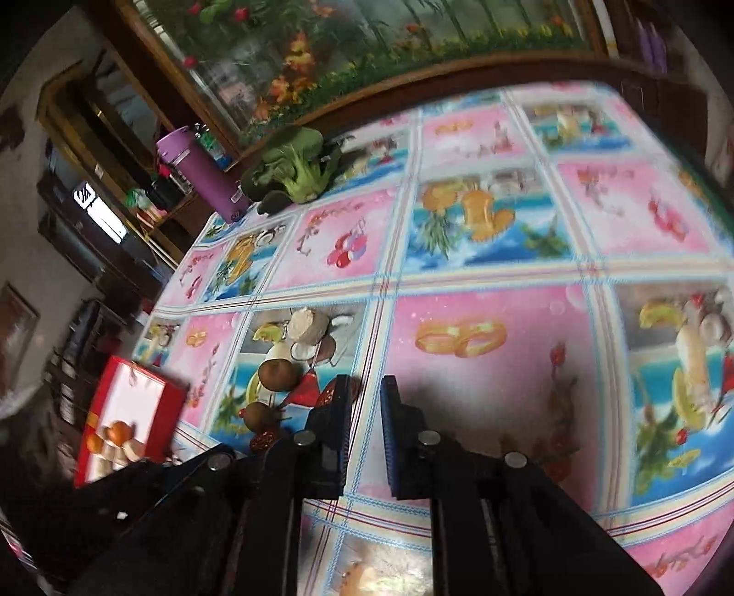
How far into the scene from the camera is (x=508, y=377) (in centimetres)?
12.5

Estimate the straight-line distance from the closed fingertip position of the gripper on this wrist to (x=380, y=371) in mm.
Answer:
33

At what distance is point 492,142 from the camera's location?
0.25 metres

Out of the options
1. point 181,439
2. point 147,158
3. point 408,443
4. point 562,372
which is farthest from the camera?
point 147,158

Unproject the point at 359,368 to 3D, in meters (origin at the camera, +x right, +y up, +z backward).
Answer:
(-0.002, -0.035, -0.168)

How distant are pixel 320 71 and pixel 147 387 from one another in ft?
4.00

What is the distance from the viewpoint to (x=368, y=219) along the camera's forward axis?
25.5cm

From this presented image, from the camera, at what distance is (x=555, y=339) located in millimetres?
122

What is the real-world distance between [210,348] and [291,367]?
137 mm

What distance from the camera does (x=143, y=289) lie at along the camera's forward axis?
2755mm

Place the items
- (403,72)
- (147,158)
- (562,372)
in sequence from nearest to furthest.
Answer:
(562,372) → (403,72) → (147,158)

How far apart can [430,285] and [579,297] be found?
0.313ft

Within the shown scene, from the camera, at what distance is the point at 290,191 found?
1.034ft

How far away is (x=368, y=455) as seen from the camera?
0.14 metres

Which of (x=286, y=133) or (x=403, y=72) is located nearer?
(x=286, y=133)

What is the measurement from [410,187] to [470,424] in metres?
0.22

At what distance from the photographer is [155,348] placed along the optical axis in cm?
33.1

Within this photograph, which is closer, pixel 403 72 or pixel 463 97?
pixel 463 97

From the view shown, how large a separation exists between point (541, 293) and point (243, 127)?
58.40 inches

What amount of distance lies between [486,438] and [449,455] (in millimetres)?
59

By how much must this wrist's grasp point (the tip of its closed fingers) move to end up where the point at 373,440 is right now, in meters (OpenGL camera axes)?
(0.004, -0.033, -0.009)

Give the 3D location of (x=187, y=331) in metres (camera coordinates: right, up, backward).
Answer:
(-0.220, -0.026, -0.305)

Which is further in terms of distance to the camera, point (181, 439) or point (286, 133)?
point (286, 133)

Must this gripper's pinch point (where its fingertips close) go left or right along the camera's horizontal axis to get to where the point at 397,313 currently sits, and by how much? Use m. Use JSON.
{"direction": "right", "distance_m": 0.020}

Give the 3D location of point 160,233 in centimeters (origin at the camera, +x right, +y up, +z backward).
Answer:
(-146.7, 55.6, -160.0)

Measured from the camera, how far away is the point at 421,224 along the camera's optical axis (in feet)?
0.71

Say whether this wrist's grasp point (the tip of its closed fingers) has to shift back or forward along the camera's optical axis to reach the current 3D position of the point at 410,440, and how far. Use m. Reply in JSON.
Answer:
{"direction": "back", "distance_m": 0.049}
